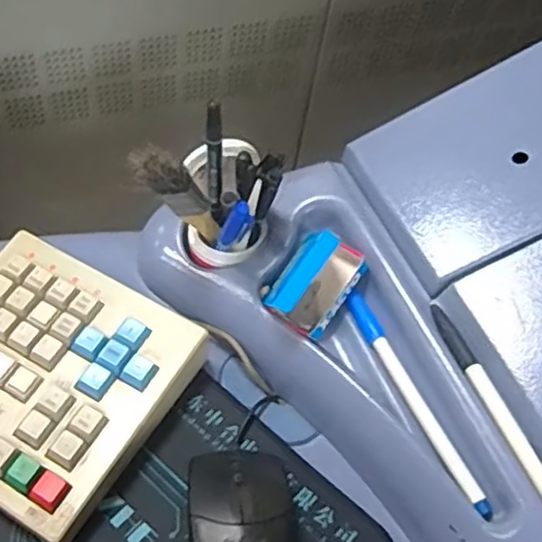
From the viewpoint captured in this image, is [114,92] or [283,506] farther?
[114,92]

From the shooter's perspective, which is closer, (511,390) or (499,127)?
(511,390)

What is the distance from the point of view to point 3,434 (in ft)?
1.25

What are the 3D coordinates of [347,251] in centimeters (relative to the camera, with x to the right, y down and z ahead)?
(4.8, -1.1, 45.5)

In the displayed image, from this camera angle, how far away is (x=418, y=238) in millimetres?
441

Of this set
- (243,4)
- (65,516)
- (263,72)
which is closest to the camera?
(65,516)

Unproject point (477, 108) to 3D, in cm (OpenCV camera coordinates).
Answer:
(12.9, -10.2, 46.9)

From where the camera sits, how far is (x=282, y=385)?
454mm

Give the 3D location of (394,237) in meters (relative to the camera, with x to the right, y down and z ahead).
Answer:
(0.076, -0.019, 0.448)

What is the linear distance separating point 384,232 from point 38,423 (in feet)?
0.81

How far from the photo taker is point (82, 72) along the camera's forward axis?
877mm

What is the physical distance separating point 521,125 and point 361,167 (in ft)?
0.32

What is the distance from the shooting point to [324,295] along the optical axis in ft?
1.47

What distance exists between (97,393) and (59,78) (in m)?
0.59

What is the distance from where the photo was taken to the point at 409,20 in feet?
3.25

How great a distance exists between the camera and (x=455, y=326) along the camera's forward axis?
410mm

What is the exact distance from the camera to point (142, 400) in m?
0.40

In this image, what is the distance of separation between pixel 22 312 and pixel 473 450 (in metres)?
0.28

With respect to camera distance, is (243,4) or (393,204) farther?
(243,4)

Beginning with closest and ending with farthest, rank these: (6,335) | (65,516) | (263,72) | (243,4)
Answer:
(65,516) < (6,335) < (243,4) < (263,72)

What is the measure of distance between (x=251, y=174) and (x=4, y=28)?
0.53 m

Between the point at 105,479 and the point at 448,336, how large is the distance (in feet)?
0.71

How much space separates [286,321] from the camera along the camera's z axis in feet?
1.44
